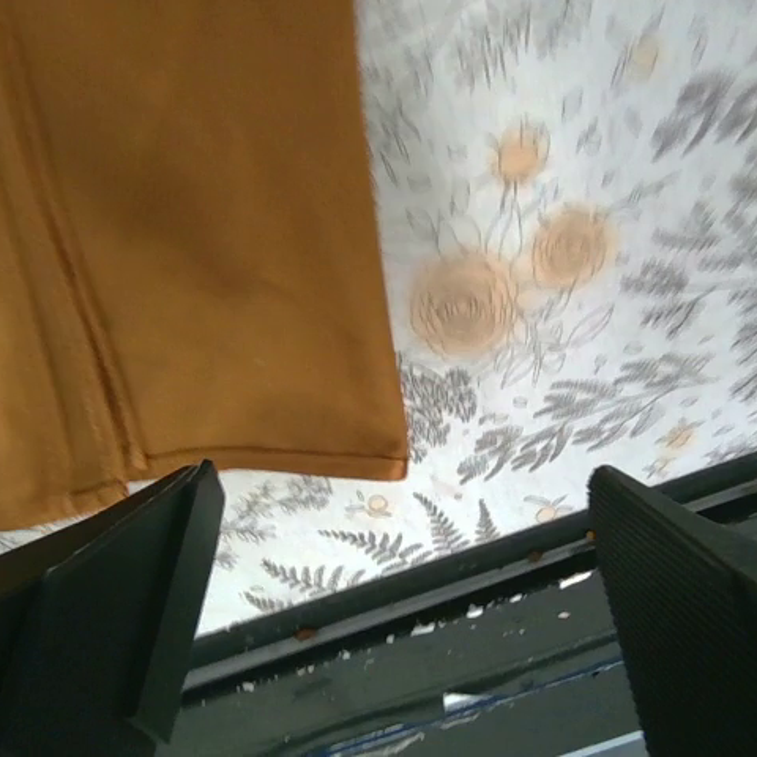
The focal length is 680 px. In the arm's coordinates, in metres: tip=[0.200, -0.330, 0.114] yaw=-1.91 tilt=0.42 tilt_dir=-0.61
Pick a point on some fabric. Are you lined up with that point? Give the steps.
Fabric: pixel (79, 166)
Going straight down, the gripper lands at: (370, 314)
Offset right in the image ~ -0.088 m
Offset up in the image ~ 0.051 m
Image right, in the arm's axes = (cos(yaw), sin(yaw)) = (cos(-1.91), sin(-1.91)) = (-0.333, -0.943)
Image up, in the arm's axes = (-sin(yaw), cos(yaw)) = (0.943, -0.333)
Move = offset right * image right + offset up * image up = -0.088 * (-0.333, -0.943) + 0.051 * (0.943, -0.333) = (0.077, 0.066) m
New position = tip + move = (0.200, -0.330) + (0.077, 0.066) = (0.277, -0.264) m
Length of the move = sqrt(0.077**2 + 0.066**2) = 0.101 m
Lined up (within 0.02 m)? 0.101 >= 0.02, so no
